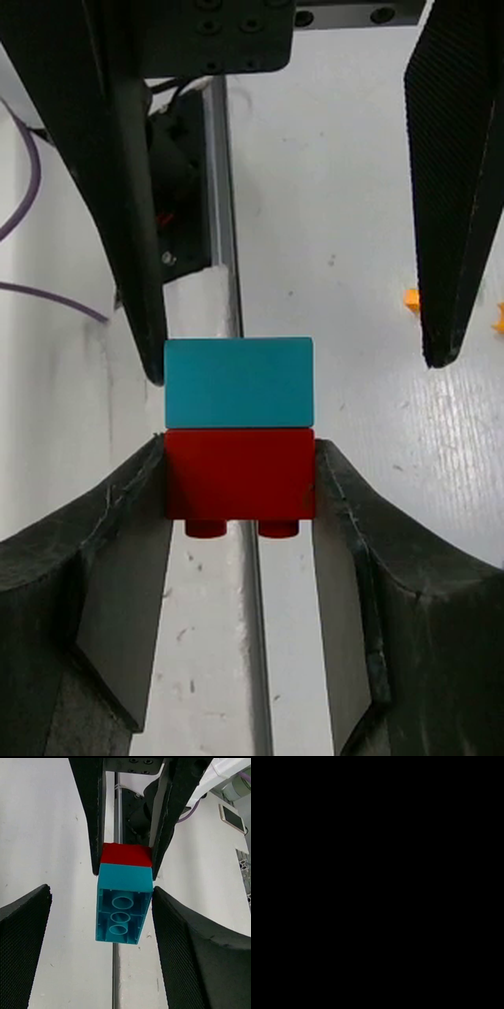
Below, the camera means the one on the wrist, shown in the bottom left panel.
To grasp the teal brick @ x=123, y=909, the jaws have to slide right.
